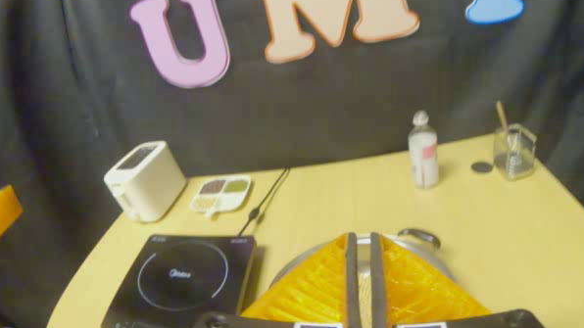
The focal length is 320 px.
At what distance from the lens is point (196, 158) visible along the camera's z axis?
911mm

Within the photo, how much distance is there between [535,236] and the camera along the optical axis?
426mm

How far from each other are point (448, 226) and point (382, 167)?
0.297m

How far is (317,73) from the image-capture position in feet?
2.451

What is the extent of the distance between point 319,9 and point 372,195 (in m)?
0.511

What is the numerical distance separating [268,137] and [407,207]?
1.405ft

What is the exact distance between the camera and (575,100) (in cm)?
62.8

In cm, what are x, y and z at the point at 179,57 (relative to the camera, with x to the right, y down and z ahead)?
(-30.3, -29.1, 73.5)

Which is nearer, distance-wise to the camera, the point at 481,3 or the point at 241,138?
the point at 481,3

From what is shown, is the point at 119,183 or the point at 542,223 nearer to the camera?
the point at 542,223

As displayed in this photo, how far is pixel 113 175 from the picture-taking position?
2.470ft

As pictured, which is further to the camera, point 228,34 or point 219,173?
point 219,173

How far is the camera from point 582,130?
2.122 feet

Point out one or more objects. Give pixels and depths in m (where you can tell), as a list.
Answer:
- pot [409,242]
- counter [526,242]: 0.425 m

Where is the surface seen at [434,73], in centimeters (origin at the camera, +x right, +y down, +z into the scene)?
(35.4, -25.0, 69.2)

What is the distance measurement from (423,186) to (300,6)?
1.832 ft

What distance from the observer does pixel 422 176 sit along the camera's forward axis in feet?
2.135

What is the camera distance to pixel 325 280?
0.109 m
